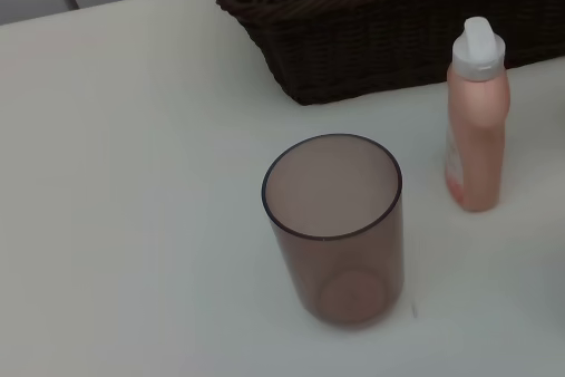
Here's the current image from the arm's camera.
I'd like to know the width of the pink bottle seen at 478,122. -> 3.3 centimeters
